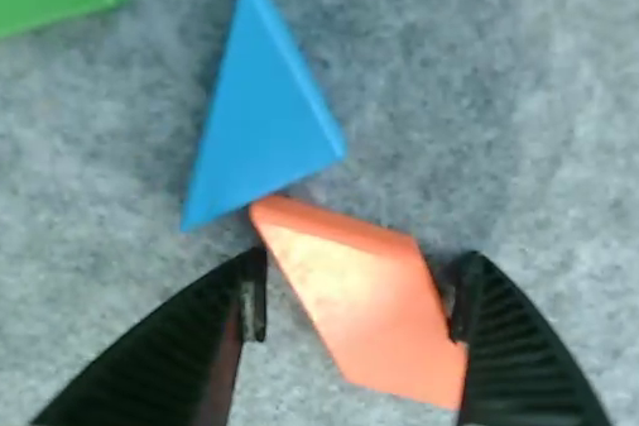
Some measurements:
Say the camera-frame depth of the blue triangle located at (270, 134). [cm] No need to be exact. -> 10 centimetres
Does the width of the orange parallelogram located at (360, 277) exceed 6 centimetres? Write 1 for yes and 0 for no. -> 0
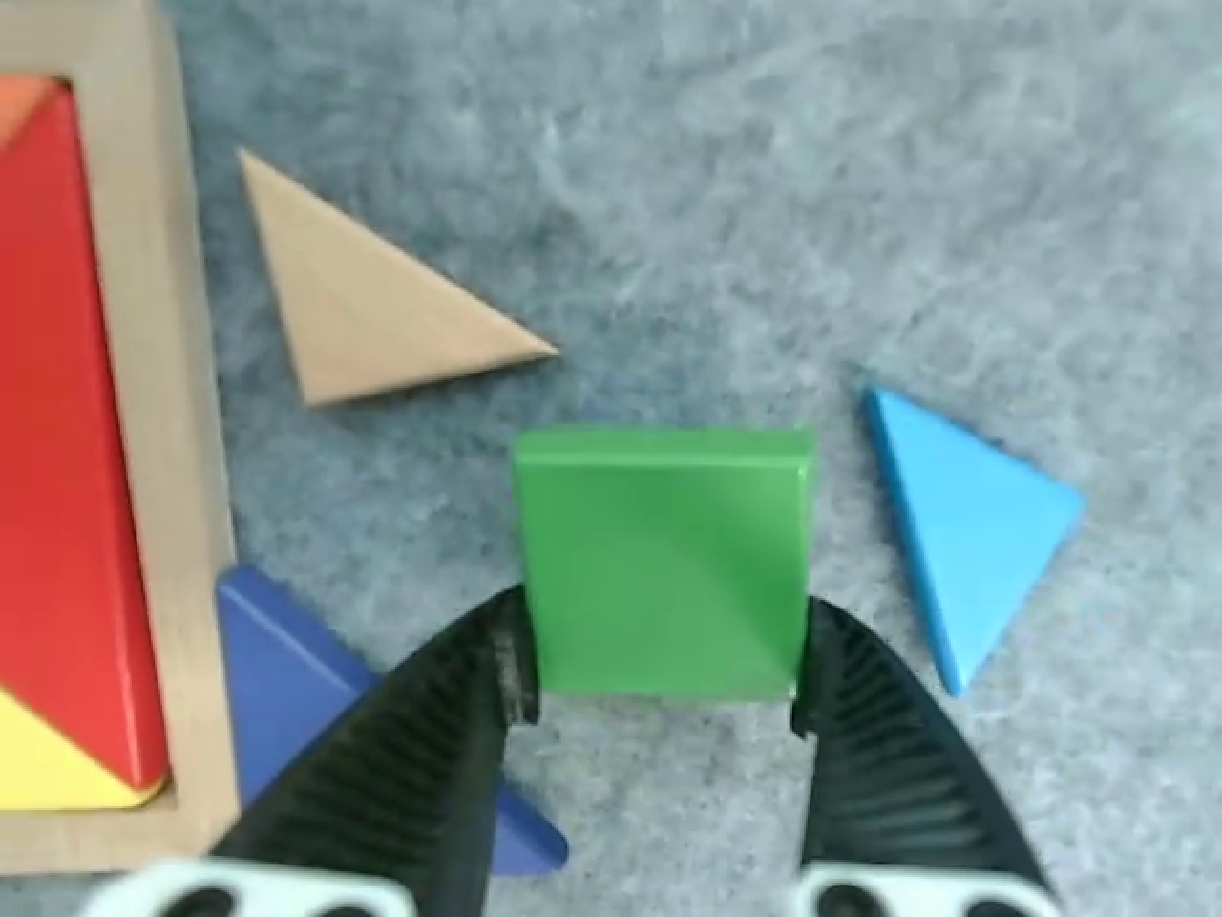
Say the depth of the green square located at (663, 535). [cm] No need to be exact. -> 10 centimetres
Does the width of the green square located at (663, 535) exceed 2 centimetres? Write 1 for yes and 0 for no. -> 1
